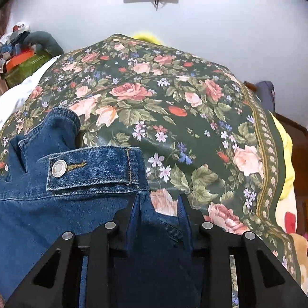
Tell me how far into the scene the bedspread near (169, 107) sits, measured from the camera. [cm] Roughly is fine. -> 20 cm
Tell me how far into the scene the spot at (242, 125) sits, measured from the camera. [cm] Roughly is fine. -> 23 cm
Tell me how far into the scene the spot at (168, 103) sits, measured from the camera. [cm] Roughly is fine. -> 21 cm
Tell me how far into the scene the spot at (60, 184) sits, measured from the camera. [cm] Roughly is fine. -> 10 cm
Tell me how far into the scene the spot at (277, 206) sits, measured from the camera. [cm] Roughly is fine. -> 19 cm
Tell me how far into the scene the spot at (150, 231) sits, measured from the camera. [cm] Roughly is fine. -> 10 cm
